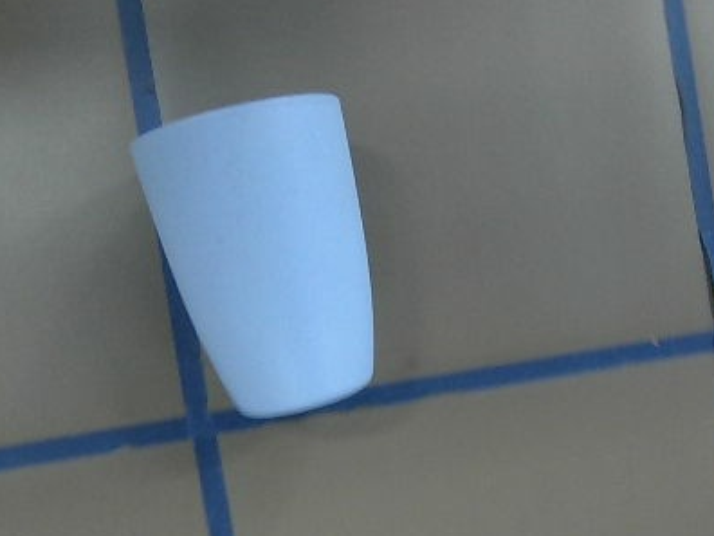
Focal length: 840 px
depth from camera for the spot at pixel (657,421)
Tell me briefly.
Approximately 37.2 centimetres.
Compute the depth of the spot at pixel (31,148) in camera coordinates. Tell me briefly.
34.1 centimetres or so.
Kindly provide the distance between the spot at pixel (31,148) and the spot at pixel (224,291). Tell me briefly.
About 11.4 centimetres.
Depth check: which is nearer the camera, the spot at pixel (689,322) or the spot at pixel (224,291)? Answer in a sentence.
The spot at pixel (224,291) is nearer.
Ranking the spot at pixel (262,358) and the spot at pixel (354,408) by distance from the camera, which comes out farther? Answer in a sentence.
The farther one is the spot at pixel (354,408).
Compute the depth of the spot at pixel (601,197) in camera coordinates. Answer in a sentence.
The spot at pixel (601,197) sits about 37.8 centimetres away.
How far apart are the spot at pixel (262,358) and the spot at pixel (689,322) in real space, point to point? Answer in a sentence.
It comes to 20.5 centimetres.
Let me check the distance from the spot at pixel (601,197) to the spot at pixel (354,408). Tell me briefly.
approx 14.6 centimetres
